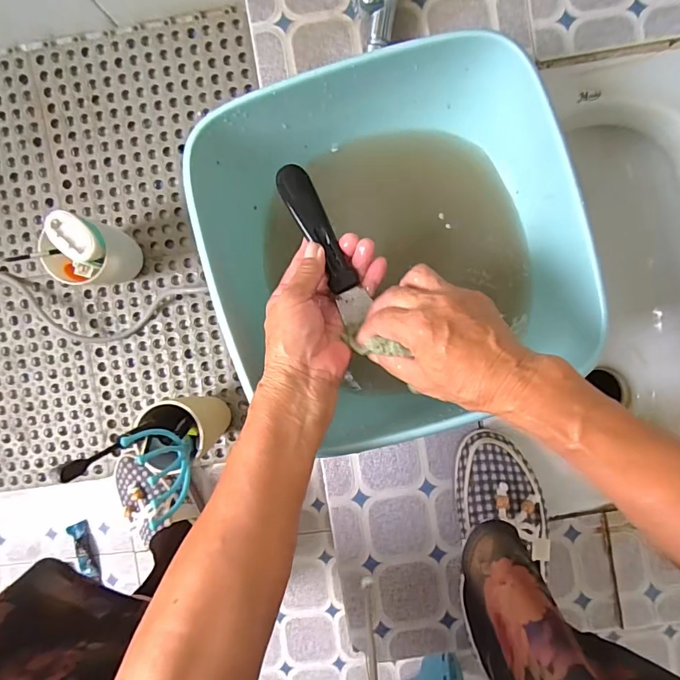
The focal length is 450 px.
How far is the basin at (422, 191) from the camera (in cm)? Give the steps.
Endpoints: (212, 303), (581, 191)
Actual span ≈ 36.9 cm
Apparent span = √((581 - 212)² + (303 - 191)²) = 386 px
Depth = focal length × actual span / apparent span = 450 × 36.9 / 386 = 43.0 cm
